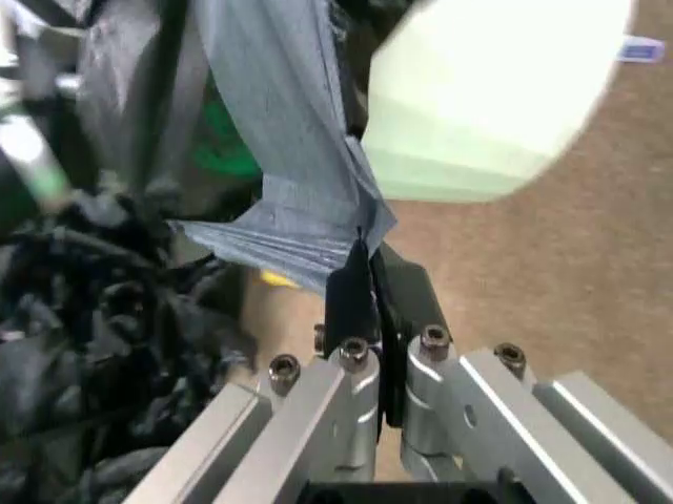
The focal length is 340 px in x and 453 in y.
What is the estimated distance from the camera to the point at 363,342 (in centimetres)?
8.9

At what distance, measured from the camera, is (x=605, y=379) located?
1.081ft

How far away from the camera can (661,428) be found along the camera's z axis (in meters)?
0.294

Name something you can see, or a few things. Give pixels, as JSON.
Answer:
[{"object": "bag", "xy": [289, 201]}]

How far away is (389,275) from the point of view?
0.116 metres
